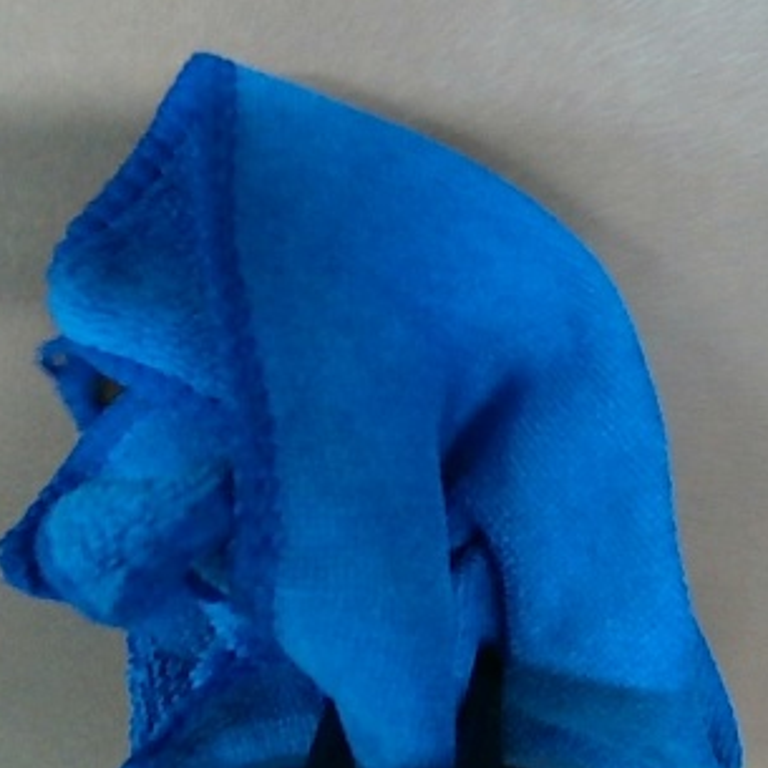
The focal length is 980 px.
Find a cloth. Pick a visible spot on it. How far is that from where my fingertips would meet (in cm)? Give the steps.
Where the fingertips would meet: pixel (417, 713), depth ≈ 16.4 cm
Cloth: pixel (378, 449), depth ≈ 13.6 cm
Ahead = object depth - fingertip depth = 13.6 - 16.4 = -2.8 cm
Right of the fingertips ≈ -0.3 cm
Down from the fingertips ≈ -4.7 cm
Straight-line distance = sqrt(ahead^2 + right^2 + down^2) = sqrt((-2.8)^2 + (-0.3)^2 + (-4.7)^2) = 5.5 cm
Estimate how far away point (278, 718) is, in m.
0.137
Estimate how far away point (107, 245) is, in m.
0.145
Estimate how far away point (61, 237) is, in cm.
16.4
